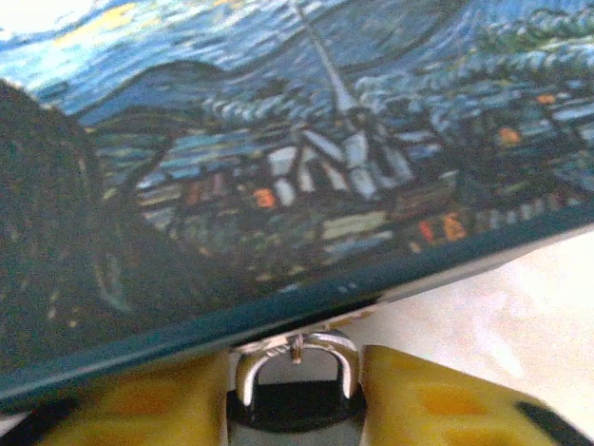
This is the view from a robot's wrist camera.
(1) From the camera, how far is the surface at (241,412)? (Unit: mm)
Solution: 77mm
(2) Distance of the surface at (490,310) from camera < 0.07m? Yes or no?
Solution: no
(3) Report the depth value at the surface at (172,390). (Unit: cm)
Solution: 6.8cm
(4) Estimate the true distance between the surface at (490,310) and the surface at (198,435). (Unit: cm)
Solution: 9.8cm
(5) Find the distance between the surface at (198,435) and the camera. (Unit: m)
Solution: 0.068m
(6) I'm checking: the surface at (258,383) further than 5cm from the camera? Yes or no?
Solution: yes
